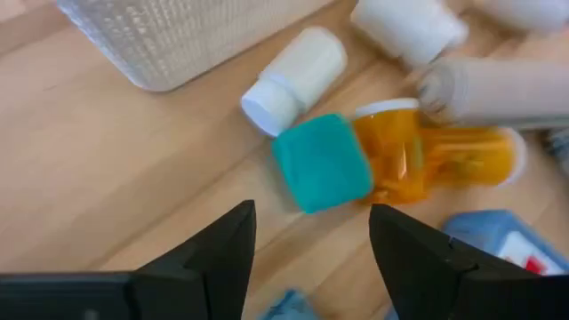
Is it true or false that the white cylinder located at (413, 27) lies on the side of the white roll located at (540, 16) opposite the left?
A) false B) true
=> A)
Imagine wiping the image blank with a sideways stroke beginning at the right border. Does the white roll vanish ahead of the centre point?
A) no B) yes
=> B)
